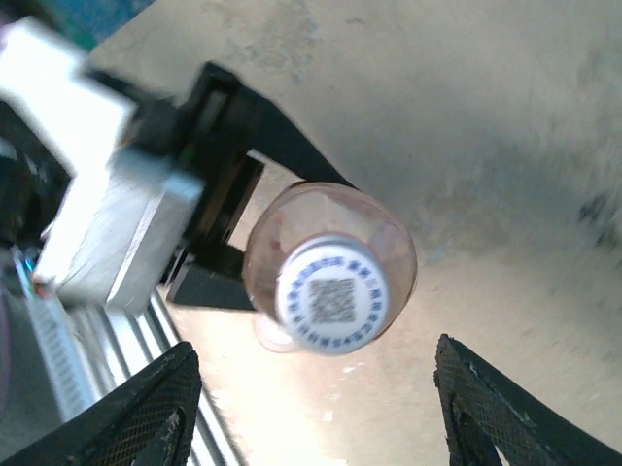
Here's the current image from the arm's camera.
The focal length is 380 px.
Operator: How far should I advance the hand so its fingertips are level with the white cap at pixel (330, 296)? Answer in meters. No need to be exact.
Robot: Approximately 0.01 meters.
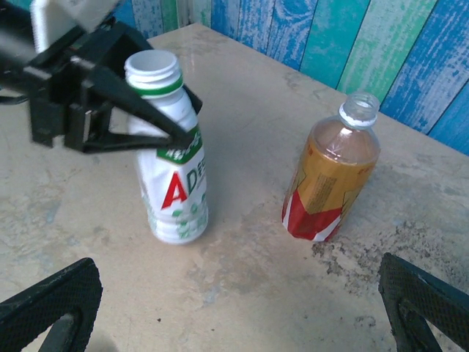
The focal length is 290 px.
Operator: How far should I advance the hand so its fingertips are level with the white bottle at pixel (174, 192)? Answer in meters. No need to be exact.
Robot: Approximately 0.15 meters.
